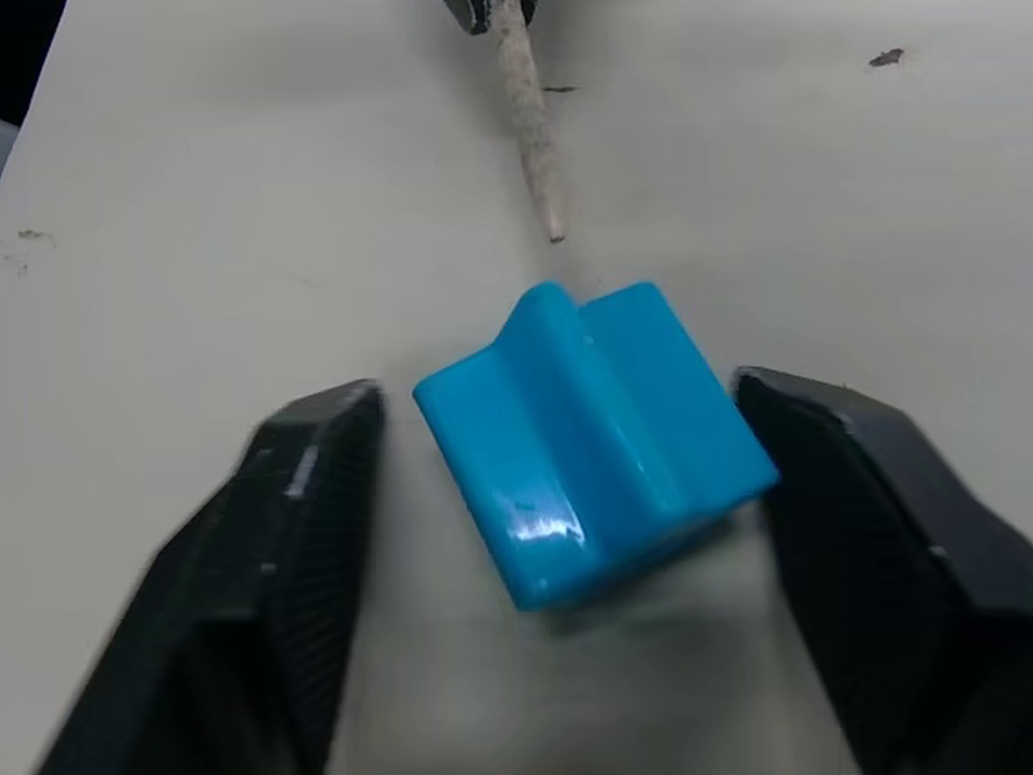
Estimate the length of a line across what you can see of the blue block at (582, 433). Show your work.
True size ≈ 3.3 cm
Opposite edges: (469, 508), (701, 356)
Apparent size = √((701 − 469)² + (508 − 356)²) = 277 px
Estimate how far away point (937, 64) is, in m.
0.13
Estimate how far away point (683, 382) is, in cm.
8.3
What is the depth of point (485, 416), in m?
0.09
